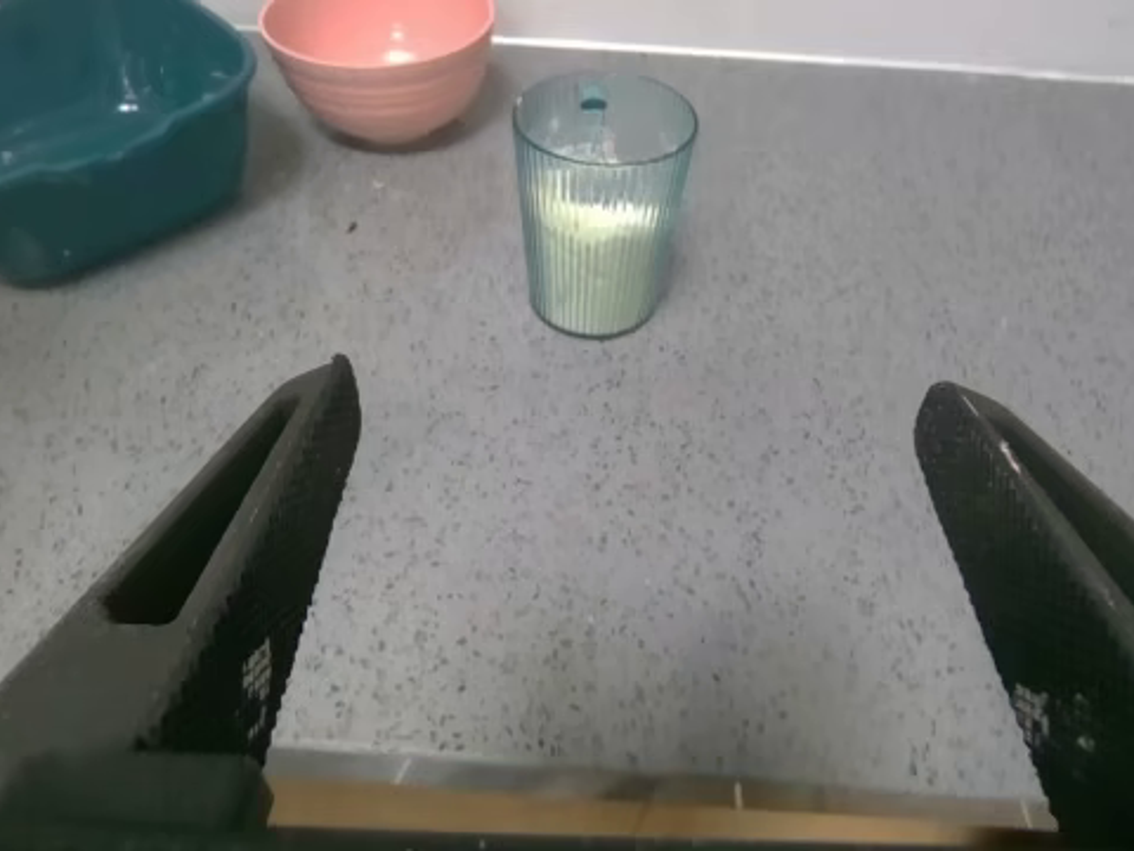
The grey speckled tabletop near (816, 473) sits 0.355 m from the camera.
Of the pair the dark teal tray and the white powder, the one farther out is the dark teal tray.
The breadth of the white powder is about 0.053 m.
